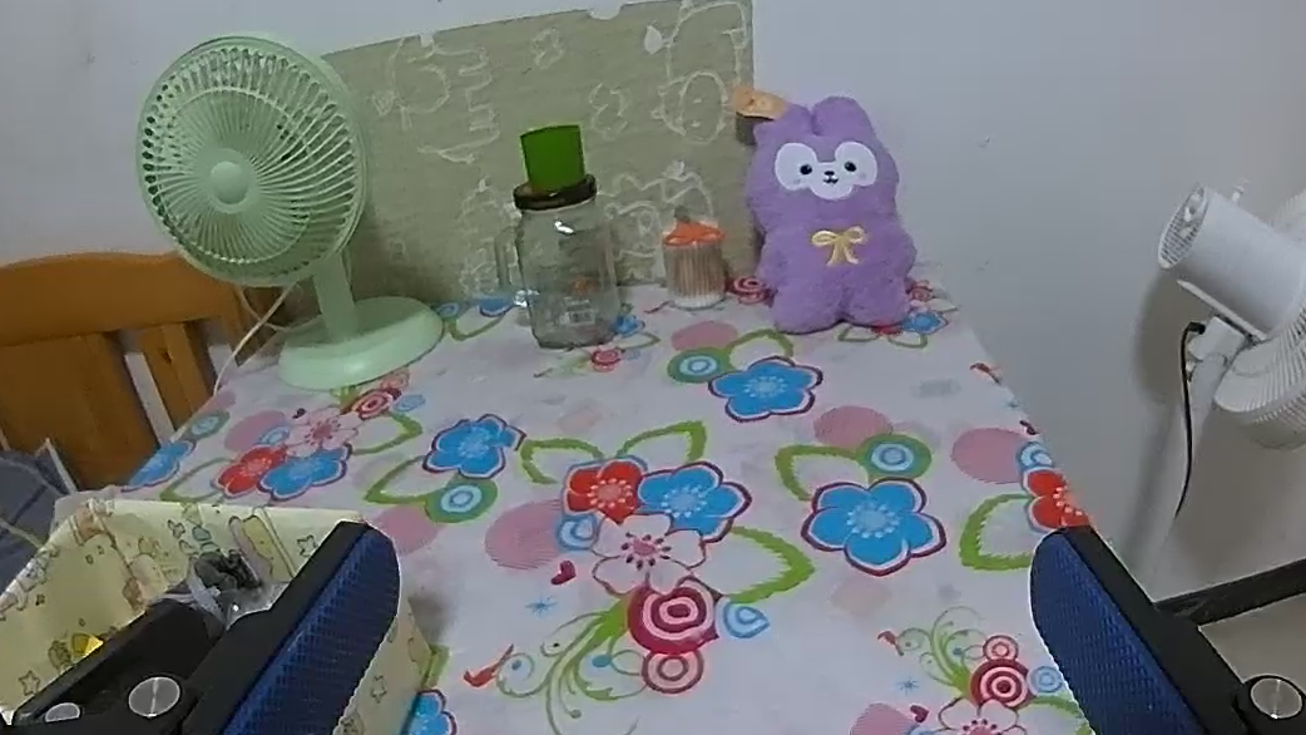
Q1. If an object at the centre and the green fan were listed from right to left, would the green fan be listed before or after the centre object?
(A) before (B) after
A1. B

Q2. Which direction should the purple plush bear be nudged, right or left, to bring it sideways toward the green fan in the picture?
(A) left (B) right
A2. A

